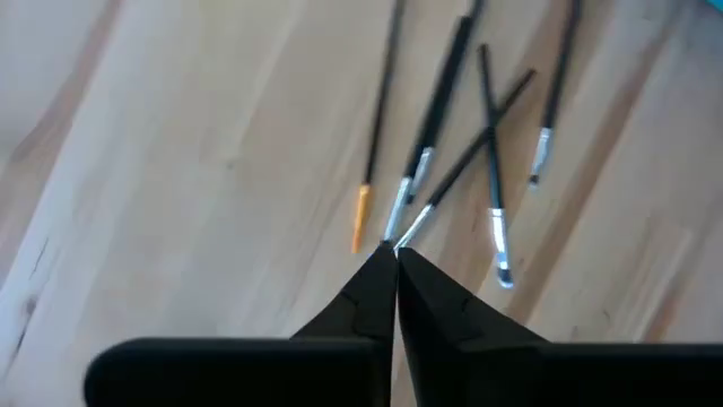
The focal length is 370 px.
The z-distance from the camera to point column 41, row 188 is 20.4 cm.
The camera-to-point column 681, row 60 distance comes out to 24.3 cm.
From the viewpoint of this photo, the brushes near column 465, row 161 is 22.8 cm away.
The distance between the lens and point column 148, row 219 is 21.3 cm.
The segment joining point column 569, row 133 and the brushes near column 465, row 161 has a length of 7.6 cm.
